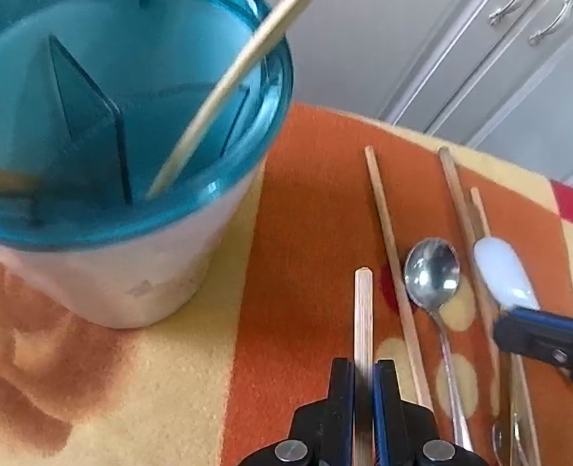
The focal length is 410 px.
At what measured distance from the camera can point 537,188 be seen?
0.316 meters

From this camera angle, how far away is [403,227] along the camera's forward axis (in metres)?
0.252

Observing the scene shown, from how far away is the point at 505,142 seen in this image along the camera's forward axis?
2.085ft

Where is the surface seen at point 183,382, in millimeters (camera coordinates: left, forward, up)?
(50, 177, -67)

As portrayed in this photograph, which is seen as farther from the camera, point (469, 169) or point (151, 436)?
point (469, 169)

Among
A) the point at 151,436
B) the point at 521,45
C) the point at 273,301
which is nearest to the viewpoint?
the point at 151,436

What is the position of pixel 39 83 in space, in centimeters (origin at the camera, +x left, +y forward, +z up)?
(9.6, 12.7, 5.8)

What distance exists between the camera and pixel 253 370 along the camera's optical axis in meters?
0.187

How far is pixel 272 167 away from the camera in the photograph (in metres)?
0.248

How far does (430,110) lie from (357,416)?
57.9 centimetres

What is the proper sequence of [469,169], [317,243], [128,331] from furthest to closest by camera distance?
[469,169] > [317,243] > [128,331]

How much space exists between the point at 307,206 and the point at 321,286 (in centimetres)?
5.0

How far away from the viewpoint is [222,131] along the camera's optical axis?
0.140m

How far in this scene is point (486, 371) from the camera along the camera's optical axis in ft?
0.708

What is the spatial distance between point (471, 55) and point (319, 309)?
46.0cm

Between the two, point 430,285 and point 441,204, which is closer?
point 430,285

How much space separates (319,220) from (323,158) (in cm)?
4.8

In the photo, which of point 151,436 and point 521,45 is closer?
point 151,436

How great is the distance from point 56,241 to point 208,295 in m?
0.125

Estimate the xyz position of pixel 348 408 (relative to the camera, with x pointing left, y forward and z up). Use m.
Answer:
(-0.014, 0.089, -0.041)

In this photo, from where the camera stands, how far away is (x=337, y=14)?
449 mm

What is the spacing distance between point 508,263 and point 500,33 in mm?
377

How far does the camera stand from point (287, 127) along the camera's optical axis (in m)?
0.268
